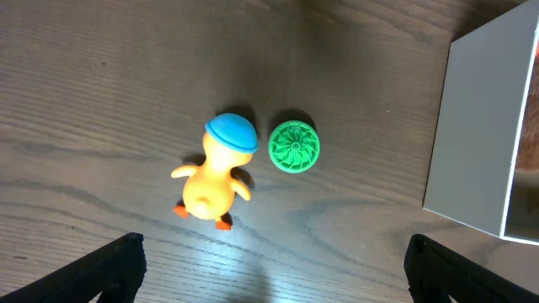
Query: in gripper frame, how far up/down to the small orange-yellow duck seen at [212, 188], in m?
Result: Down by 0.069 meters.
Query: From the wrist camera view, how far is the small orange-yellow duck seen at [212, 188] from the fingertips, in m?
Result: 0.167 meters.
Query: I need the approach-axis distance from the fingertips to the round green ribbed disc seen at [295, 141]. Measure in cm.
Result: 17.5 centimeters.
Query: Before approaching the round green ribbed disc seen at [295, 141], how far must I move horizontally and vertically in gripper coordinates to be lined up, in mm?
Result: Right by 24 millimeters and down by 37 millimeters.
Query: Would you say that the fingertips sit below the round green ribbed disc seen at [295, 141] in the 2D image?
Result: Yes.
